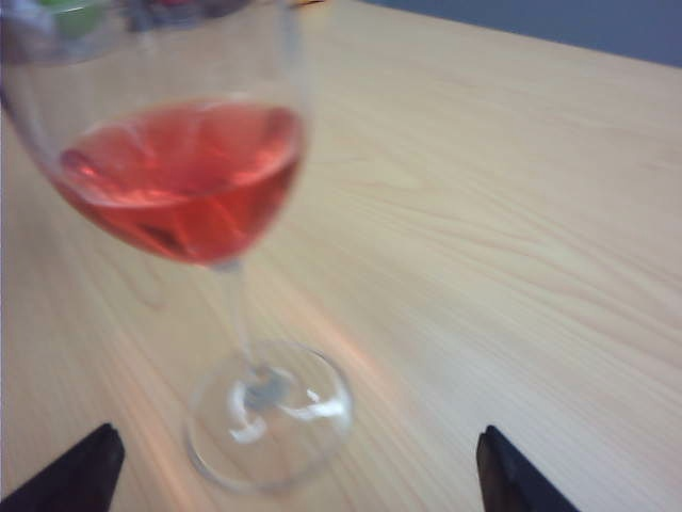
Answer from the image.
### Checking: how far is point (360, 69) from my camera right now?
It's 603 millimetres away.

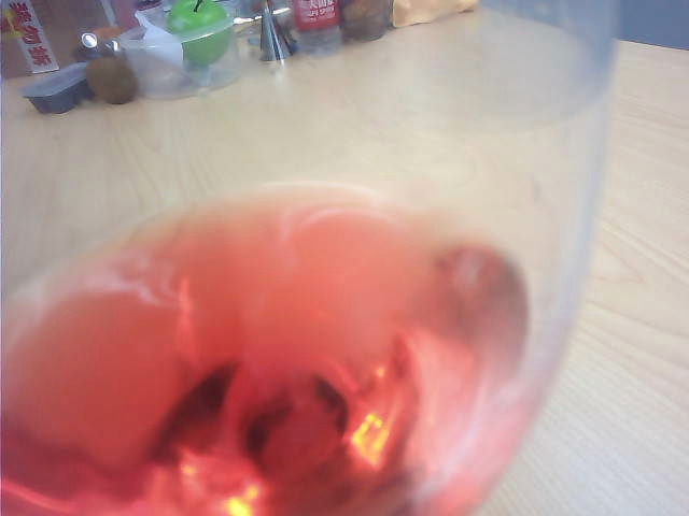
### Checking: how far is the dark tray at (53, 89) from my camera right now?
It's 730 millimetres away.

